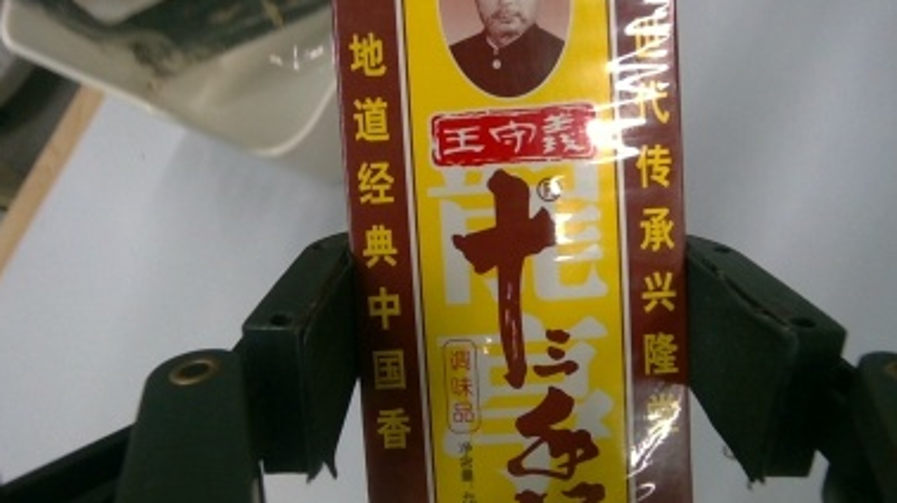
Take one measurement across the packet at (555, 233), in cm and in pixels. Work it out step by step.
Actual span ≈ 5.2 cm
Edges: (352, 243), (682, 227)
Apparent span = √((682 − 352)² + (243 − 227)²) = 330 px
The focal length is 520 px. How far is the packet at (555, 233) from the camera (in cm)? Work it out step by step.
Distance = focal length × actual span / apparent span = 520 × 5.2 / 330 = 8.2 cm
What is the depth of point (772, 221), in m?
0.174
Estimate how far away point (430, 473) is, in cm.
8.5
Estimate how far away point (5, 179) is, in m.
1.264
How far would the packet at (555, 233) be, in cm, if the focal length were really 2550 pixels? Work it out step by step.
Distance = focal length × actual span / apparent span = 2550 × 5.2 / 330 = 40.2 cm
